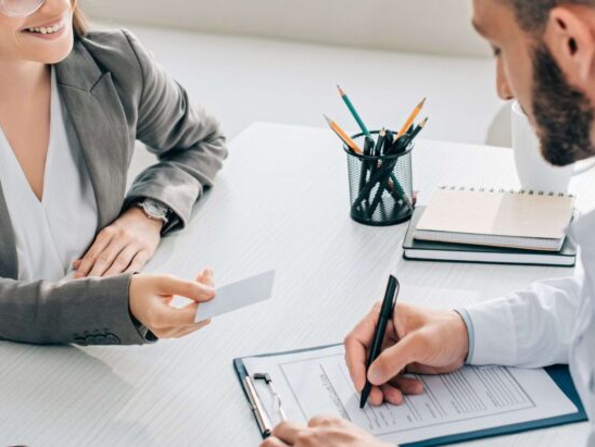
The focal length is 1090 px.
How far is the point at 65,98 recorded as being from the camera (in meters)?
1.48

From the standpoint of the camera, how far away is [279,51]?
285 cm

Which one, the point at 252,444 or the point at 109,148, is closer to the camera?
the point at 252,444

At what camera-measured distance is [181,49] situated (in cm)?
284

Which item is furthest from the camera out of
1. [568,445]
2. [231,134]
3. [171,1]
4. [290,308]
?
[171,1]

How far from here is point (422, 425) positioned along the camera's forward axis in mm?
1069

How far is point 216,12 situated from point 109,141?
4.92 ft

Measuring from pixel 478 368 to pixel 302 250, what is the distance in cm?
35

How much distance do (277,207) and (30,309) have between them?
0.45 m

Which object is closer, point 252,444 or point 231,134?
point 252,444

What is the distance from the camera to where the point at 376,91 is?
101 inches

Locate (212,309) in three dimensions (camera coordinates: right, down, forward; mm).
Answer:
(-89, 90, 1138)

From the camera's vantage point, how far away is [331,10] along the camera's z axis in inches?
111

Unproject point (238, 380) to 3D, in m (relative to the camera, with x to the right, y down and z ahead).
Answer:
(-0.06, 0.17, 1.15)

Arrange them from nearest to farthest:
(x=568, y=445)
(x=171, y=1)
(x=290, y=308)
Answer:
(x=568, y=445) < (x=290, y=308) < (x=171, y=1)

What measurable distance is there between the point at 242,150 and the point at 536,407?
2.68 ft

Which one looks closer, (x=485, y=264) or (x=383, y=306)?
(x=383, y=306)

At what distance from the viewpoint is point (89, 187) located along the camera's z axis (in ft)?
5.00

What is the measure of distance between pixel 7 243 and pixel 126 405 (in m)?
0.37

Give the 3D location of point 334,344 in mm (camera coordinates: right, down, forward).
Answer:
(42, 134, 1211)

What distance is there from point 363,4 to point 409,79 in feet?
0.93

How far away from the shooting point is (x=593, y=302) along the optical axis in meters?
0.91

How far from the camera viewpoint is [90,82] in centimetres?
150
